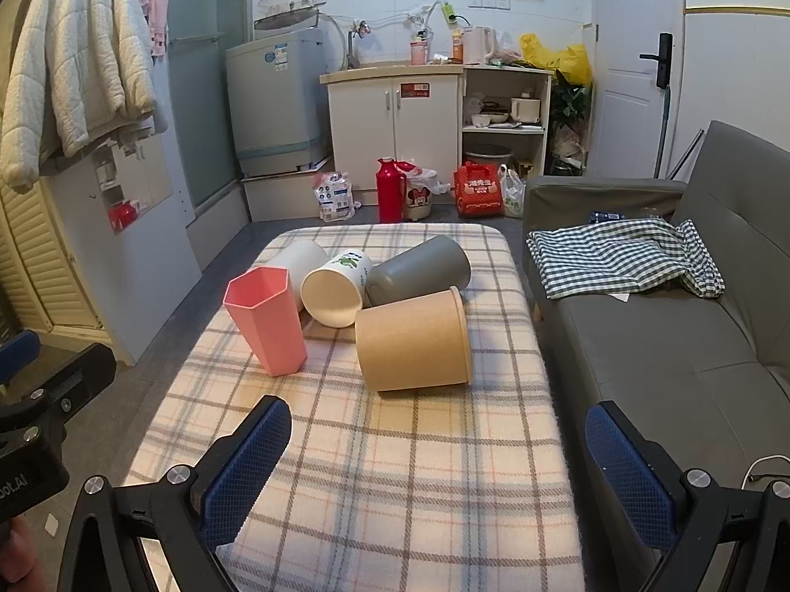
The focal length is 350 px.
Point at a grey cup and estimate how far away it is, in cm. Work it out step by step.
Pixel: (435, 266)
Edges: (368, 278), (467, 260)
Size in the image = √((467 − 368)² + (278 − 260)²) = 101 px
Actual size ≈ 11.1 cm
Distance from the camera = focal length × actual size / size in the image = 350 × 11.1 / 101 = 38.5 cm
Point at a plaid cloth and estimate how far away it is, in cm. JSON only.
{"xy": [633, 256], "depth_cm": 80.4}
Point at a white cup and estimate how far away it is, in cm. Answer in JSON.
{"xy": [333, 292], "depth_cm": 36.9}
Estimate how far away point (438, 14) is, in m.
1.629
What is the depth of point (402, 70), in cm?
152.9
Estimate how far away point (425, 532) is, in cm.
20.9
